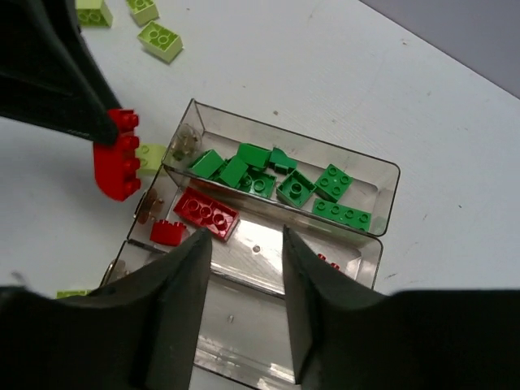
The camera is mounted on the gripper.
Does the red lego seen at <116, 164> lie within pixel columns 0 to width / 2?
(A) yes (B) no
A
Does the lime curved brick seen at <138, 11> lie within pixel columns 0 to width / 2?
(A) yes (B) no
A
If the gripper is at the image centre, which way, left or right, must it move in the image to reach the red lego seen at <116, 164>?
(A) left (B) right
A
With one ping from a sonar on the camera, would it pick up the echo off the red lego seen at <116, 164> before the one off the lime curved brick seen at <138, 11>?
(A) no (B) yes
B
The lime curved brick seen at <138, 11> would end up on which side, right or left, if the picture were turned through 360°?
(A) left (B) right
A
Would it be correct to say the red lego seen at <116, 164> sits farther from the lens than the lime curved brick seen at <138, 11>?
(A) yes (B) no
B
